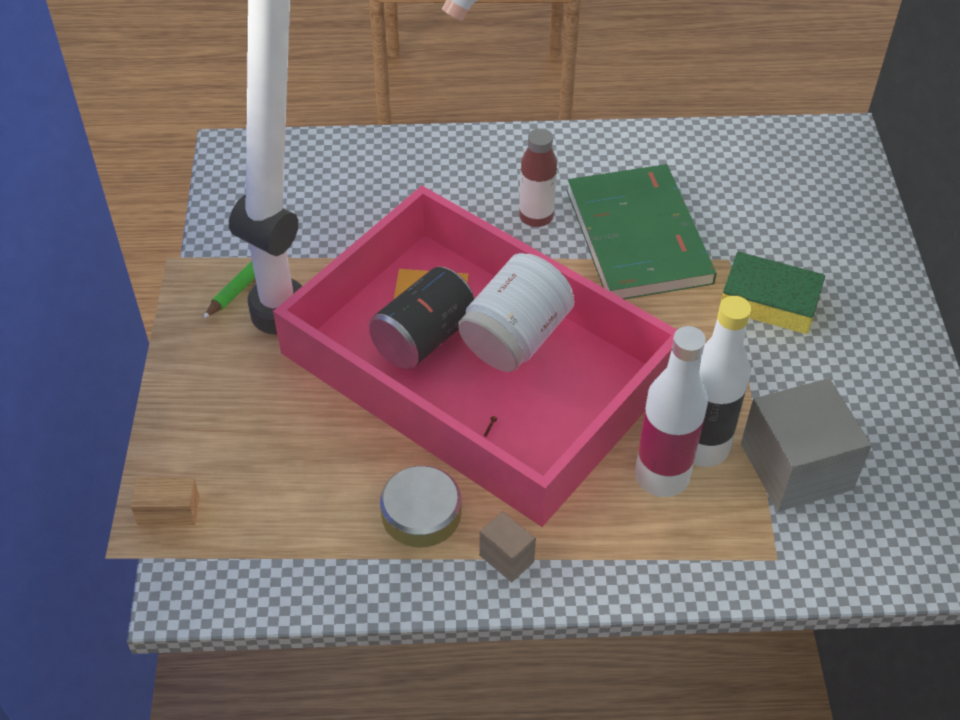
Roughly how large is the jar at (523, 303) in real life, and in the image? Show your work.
Real span ≈ 12.9 cm
Opposite edges: (478, 356), (555, 268)
Span in the image = sqrt((555 - 478)^2 + (356 - 268)^2) = 117 px
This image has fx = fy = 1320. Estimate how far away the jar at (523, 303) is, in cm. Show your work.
Depth = focal length * real span / span in the image = 1320 * 12.9 / 117 = 145.5 cm
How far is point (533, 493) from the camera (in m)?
1.353
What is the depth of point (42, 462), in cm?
155.3
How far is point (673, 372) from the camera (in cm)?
127.6
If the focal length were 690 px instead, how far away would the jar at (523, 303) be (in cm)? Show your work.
Depth = focal length * real span / span in the image = 690 * 12.9 / 117 = 76.1 cm
